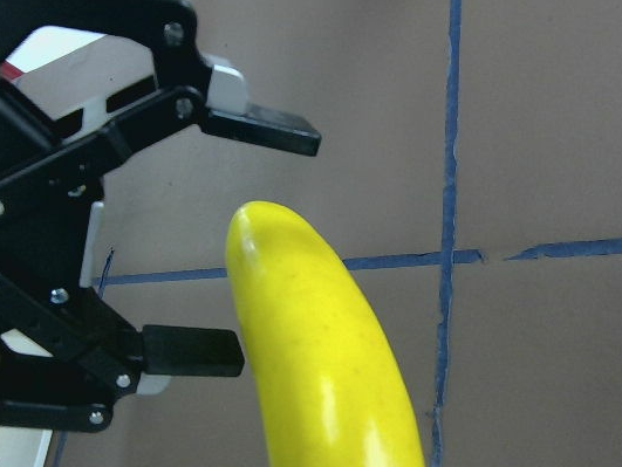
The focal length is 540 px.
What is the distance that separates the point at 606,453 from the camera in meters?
0.299

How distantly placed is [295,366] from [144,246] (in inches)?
19.55

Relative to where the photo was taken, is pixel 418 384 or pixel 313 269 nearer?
pixel 313 269

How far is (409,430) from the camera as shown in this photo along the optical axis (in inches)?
4.84

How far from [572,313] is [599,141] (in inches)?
4.65

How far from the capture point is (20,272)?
0.515 feet

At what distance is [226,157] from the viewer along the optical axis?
1.862 feet

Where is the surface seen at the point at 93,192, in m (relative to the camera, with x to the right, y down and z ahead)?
(-0.063, -0.012, 0.155)

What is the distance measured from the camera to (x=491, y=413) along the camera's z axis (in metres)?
0.338

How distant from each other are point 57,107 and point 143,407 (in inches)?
21.34

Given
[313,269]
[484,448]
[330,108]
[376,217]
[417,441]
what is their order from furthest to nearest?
1. [330,108]
2. [376,217]
3. [484,448]
4. [313,269]
5. [417,441]

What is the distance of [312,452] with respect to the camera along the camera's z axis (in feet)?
0.376

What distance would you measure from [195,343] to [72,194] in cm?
8.1

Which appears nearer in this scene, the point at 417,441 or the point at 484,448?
the point at 417,441

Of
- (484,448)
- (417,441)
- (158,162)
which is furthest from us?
(158,162)

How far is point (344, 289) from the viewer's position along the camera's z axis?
14.5 cm

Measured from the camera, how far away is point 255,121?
16.4cm

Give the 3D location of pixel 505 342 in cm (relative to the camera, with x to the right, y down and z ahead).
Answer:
(12.5, 7.0, 35.0)

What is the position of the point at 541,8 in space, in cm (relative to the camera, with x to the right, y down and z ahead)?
(17.7, -17.2, 42.6)

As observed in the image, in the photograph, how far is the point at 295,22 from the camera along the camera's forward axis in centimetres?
58.4

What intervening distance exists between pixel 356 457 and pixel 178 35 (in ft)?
0.378

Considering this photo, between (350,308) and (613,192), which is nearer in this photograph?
(350,308)

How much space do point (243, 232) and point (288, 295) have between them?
0.116 feet
